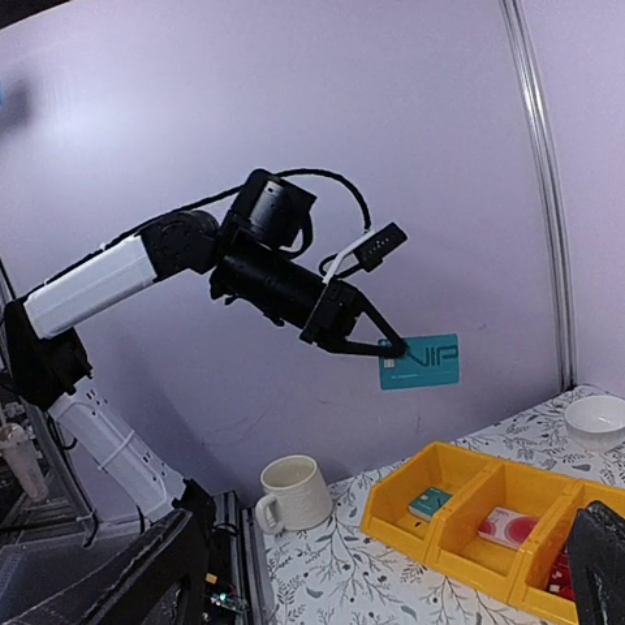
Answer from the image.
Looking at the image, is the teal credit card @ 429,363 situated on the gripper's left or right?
right
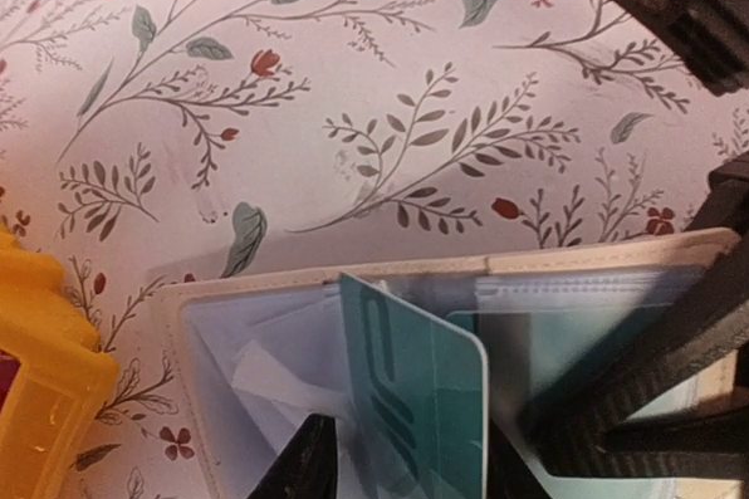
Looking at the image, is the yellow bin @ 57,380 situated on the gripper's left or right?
left
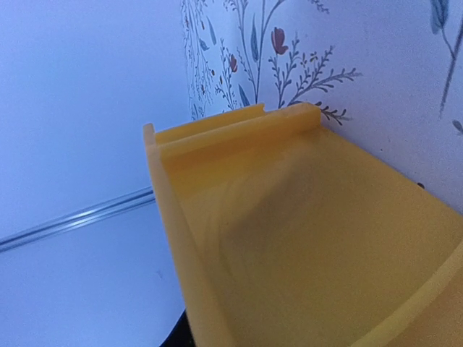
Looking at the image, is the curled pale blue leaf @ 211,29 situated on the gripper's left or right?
left
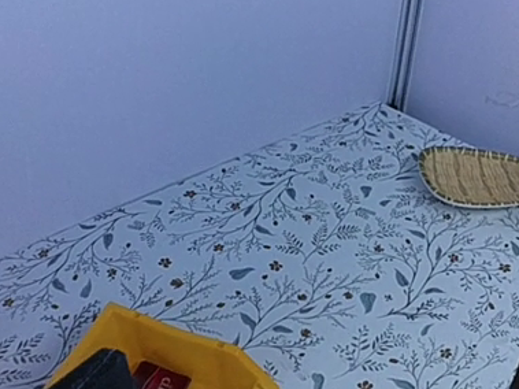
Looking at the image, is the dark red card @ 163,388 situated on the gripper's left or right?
left
